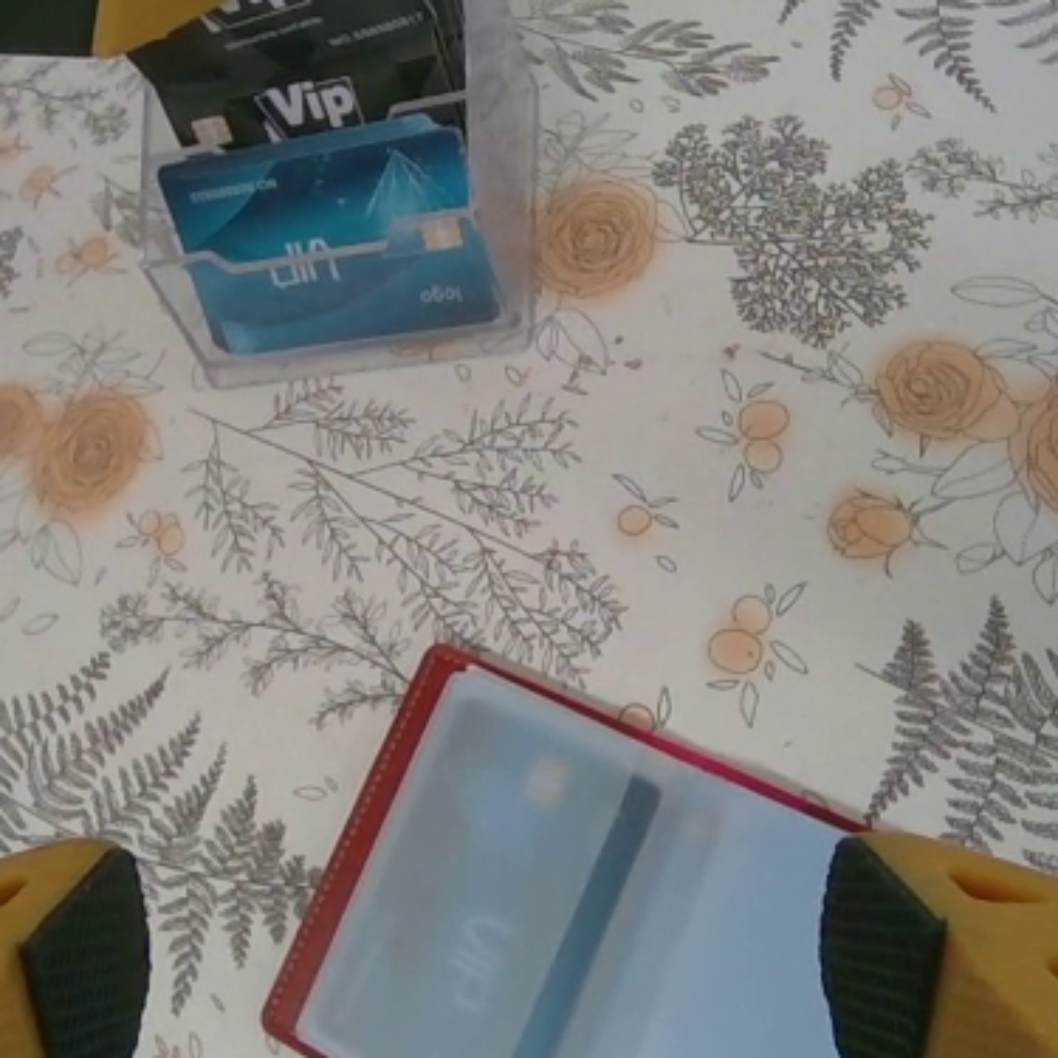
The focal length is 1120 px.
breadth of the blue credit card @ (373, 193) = 2.3 inches
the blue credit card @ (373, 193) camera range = 12.0 inches
